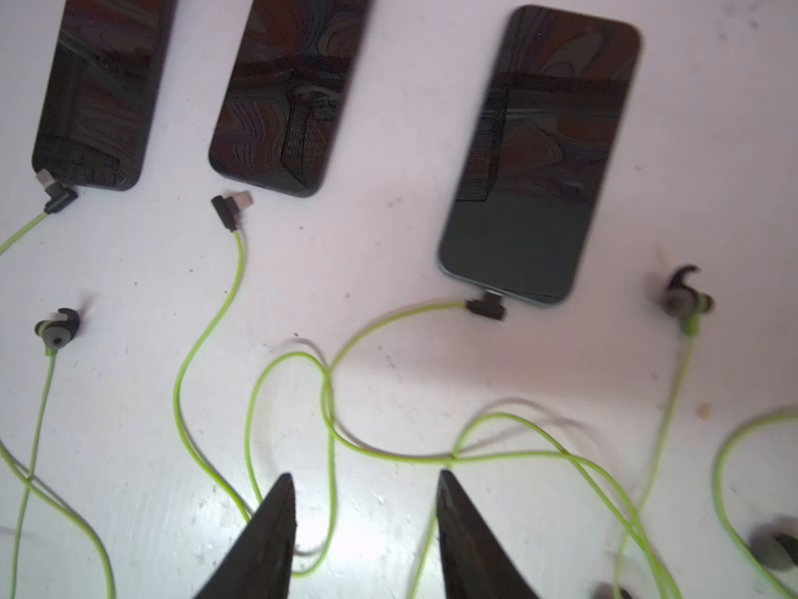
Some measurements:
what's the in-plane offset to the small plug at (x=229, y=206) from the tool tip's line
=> It needs 8.3 cm left and 4.5 cm up.
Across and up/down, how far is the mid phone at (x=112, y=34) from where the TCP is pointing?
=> 16.5 cm left and 13.4 cm up, roughly.
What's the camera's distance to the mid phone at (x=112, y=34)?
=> Roughly 21.4 cm from the viewpoint.
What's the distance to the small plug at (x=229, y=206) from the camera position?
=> Looks like 19.7 cm.
